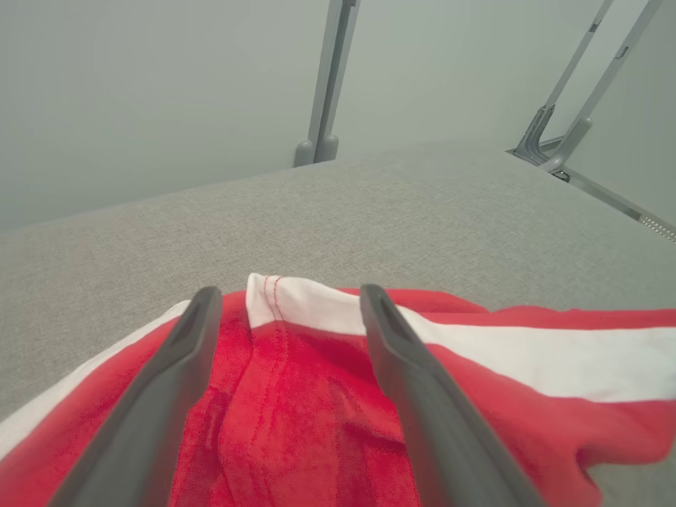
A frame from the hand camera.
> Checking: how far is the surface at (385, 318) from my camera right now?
3.7 inches.
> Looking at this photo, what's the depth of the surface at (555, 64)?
43.7 inches.
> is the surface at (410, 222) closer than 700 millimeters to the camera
Yes.
